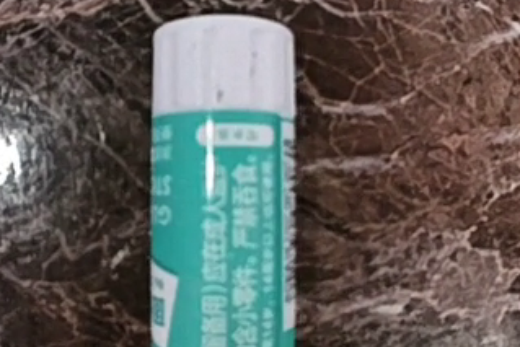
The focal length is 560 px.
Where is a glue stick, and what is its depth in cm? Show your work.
Location: (225, 77)
Edges: (152, 262), (294, 262)
Size in the image = 294 - 152 = 142 px
Physical size ≈ 2.1 cm
Depth = focal length * physical size / size in the image = 560 * 2.1 / 142 = 8.3 cm
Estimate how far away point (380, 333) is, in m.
0.10
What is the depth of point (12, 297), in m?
0.10
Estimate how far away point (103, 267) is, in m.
0.10
